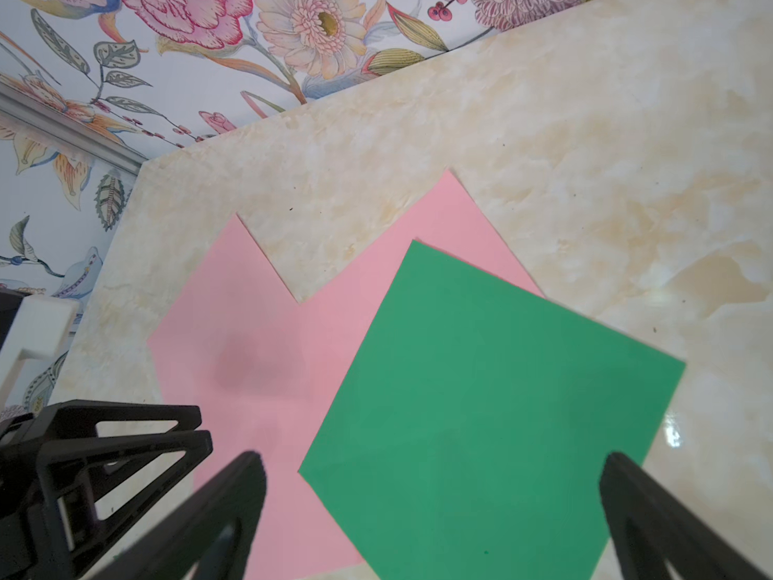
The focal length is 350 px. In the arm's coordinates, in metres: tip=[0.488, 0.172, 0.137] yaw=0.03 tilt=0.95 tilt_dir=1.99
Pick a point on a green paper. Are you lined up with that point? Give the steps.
Green paper: at (491, 396)
Where the gripper would land, going straight down: (537, 456)
Error right in the image ≈ -0.025 m
Error up in the image ≈ 0.031 m
Image right, in the arm's axes = (cos(yaw), sin(yaw)) = (cos(0.03), sin(0.03)) = (1.000, 0.030)
Image up, in the arm's axes = (-sin(yaw), cos(yaw)) = (-0.030, 1.000)
Move = error right * image right + error up * image up = -0.025 * (1.000, 0.030) + 0.031 * (-0.030, 1.000) = (-0.026, 0.030) m
New position = tip + move = (0.488, 0.172) + (-0.026, 0.030) = (0.462, 0.202) m
Distance to move = sqrt((-0.026)^2 + 0.030^2) = 0.040 m
Lined up (within 0.02 m)? 0.040 >= 0.02, so no
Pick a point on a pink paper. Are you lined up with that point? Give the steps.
Pink paper: at (250, 354)
Where the gripper would land, going straight down: (537, 456)
Error right in the image ≈ -0.264 m
Error up in the image ≈ 0.075 m
Image right, in the arm's axes = (cos(yaw), sin(yaw)) = (cos(0.03), sin(0.03)) = (1.000, 0.030)
Image up, in the arm's axes = (-sin(yaw), cos(yaw)) = (-0.030, 1.000)
Move = error right * image right + error up * image up = -0.264 * (1.000, 0.030) + 0.075 * (-0.030, 1.000) = (-0.266, 0.067) m
New position = tip + move = (0.488, 0.172) + (-0.266, 0.067) = (0.222, 0.239) m
Distance to move = sqrt((-0.266)^2 + 0.067^2) = 0.274 m
Lined up (within 0.02 m)? 0.274 >= 0.02, so no
